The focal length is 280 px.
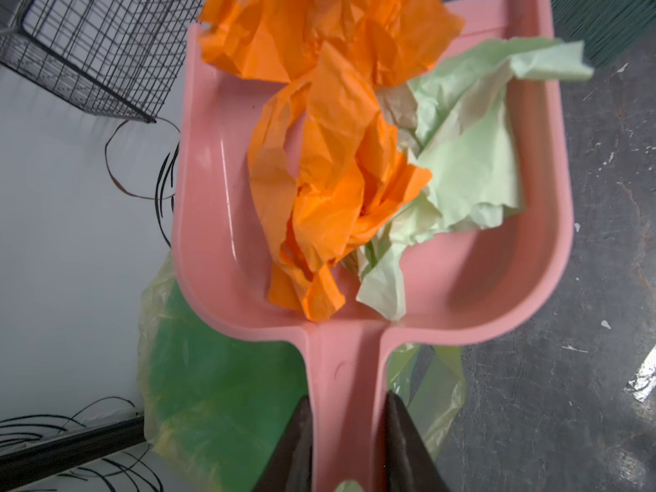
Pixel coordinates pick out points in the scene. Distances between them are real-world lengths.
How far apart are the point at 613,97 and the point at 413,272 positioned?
0.475 m

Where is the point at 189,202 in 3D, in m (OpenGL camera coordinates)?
(-0.055, 0.016, -0.117)

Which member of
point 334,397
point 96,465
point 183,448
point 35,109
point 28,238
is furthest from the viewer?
point 96,465

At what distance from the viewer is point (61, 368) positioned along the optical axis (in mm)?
434

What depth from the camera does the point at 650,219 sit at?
0.304 meters

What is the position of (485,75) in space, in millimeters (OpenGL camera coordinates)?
(54, 54, -90)

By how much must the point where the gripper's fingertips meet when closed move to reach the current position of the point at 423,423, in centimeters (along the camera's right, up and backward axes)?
(6.7, -7.6, -11.2)

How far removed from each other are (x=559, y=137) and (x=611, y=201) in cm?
38.5

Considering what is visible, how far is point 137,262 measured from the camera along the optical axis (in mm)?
479

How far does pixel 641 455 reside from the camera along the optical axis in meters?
0.267

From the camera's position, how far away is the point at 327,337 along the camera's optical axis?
9.6cm

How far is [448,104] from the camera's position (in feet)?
0.317

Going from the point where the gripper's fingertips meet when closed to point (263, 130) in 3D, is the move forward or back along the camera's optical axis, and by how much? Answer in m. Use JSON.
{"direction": "forward", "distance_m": 0.020}

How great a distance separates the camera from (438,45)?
0.090 metres

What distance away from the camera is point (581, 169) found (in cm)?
34.9

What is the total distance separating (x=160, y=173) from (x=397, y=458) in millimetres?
519

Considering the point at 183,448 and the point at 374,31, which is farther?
the point at 183,448

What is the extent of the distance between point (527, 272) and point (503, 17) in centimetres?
8.6

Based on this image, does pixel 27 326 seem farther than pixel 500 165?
Yes

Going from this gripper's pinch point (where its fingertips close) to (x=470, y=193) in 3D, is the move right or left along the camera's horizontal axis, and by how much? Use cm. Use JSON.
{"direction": "right", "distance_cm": 4.5}

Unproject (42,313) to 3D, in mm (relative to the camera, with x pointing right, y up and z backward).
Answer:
(-380, -84, -402)

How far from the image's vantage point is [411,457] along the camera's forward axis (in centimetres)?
6.4

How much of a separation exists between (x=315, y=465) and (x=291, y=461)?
0.067 feet

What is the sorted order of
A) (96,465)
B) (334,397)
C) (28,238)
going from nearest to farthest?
(334,397), (28,238), (96,465)

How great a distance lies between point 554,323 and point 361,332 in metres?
0.372

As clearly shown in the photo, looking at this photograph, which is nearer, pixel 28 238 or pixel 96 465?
pixel 28 238

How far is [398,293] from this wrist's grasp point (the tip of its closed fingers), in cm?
4.2
